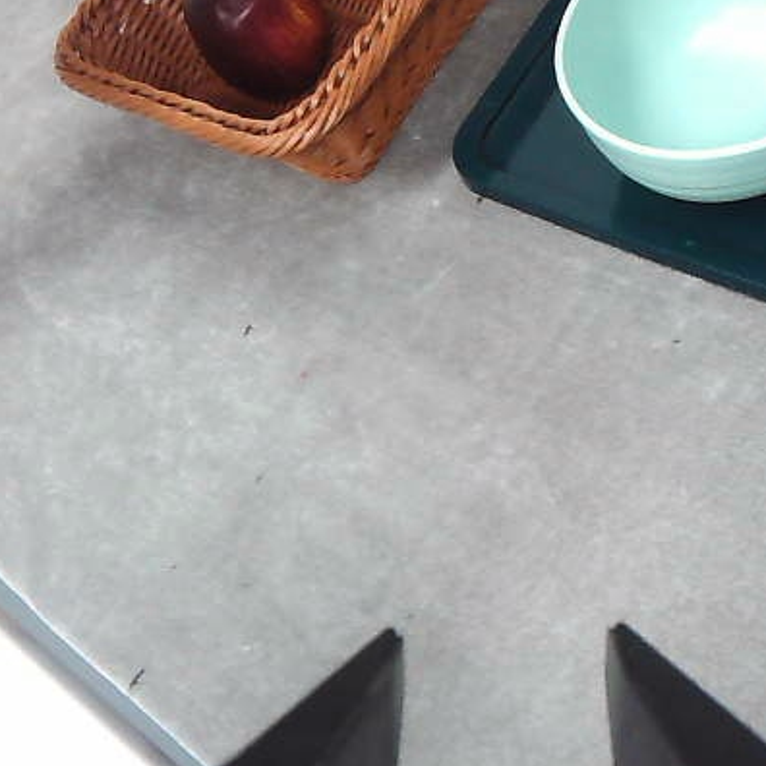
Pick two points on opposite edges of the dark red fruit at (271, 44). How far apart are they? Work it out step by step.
True span ≈ 6.3 cm
Edge pixels: (196, 44), (329, 44)
Span in pixels = 329 - 196 = 133 px
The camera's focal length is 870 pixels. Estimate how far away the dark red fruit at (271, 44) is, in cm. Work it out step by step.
Depth = focal length · true span / span in pixels = 870 · 6.3 / 133 = 41.2 cm
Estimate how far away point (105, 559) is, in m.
0.378
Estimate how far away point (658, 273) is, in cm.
34.5
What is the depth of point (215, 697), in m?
0.334
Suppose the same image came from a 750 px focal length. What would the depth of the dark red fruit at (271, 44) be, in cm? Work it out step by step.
Depth = focal length · true span / span in pixels = 750 · 6.3 / 133 = 35.5 cm
